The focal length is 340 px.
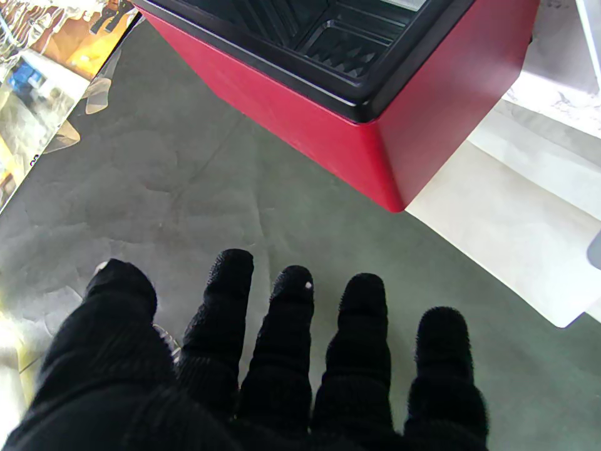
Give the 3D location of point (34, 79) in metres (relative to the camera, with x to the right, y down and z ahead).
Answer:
(-1.220, -0.671, 1.461)

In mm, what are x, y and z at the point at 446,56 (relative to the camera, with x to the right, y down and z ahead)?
(89, -104, 226)

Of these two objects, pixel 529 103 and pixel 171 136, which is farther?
pixel 171 136

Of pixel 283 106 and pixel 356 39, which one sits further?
pixel 356 39

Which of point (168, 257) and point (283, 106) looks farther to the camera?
point (168, 257)

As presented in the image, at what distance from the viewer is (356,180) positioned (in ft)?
1.128

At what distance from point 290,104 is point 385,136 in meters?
0.085

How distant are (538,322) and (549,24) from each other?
0.388m

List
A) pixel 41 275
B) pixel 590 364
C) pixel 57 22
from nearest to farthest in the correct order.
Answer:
pixel 590 364
pixel 41 275
pixel 57 22

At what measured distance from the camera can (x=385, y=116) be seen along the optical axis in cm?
21.7

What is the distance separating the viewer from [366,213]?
0.636m

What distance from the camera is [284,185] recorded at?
69.0cm

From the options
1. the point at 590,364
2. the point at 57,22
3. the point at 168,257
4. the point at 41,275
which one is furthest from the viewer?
the point at 57,22

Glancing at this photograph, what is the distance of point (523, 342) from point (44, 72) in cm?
194.2

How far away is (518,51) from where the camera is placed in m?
0.315

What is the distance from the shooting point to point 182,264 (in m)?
0.707

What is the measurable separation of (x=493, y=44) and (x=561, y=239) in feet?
1.221

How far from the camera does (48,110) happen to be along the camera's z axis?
1.356 meters

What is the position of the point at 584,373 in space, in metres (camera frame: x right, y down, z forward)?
(0.375, 0.197, 0.485)

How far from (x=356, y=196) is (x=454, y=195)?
0.520 feet

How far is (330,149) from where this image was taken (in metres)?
0.311

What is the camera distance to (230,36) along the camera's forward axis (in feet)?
0.859

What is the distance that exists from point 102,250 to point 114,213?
3.68 inches
